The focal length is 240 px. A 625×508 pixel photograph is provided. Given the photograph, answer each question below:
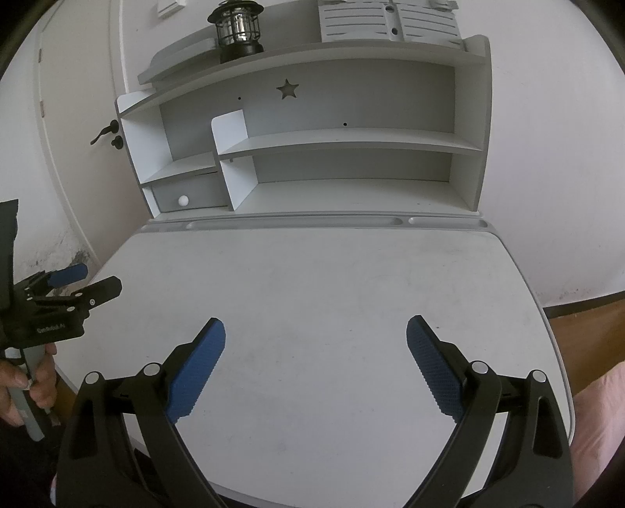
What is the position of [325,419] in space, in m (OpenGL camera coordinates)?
(0.010, -0.136, -0.163)

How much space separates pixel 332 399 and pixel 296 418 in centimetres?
3.5

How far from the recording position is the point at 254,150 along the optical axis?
0.383 metres

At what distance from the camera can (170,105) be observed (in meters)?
0.458

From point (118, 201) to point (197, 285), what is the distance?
827mm

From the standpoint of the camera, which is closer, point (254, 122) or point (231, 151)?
point (231, 151)

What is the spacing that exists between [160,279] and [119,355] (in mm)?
145

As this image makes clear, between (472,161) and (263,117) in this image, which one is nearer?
(472,161)

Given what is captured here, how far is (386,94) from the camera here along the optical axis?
401 millimetres

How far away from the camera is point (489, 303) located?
22.4cm

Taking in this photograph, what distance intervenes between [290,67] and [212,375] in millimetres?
551

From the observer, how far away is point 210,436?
0.150m

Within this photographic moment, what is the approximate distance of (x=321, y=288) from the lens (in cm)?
28.3

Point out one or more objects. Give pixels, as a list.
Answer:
- lantern (238, 31)

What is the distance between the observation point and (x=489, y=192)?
19.70 inches

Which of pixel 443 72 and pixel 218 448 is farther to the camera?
pixel 443 72

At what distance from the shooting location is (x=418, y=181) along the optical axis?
49.5 centimetres

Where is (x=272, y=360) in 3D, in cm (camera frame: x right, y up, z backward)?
(-4.0, -10.3, -21.4)
